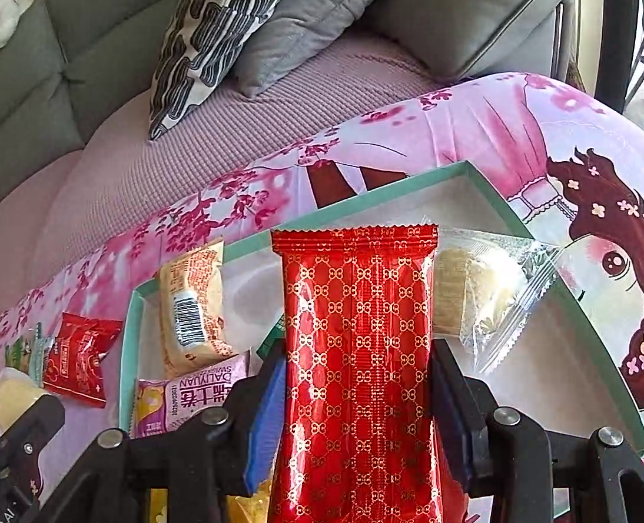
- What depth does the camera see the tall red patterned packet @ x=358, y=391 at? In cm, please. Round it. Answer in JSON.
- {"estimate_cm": 10}
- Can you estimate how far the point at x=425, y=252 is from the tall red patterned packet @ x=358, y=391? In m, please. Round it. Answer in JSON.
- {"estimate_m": 0.05}
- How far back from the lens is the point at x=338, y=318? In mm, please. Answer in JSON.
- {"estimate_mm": 110}
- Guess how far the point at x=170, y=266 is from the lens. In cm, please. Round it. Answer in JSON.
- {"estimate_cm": 25}
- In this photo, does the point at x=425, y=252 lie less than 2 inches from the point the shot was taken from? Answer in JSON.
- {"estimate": false}
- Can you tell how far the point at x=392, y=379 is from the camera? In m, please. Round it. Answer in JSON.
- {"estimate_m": 0.10}
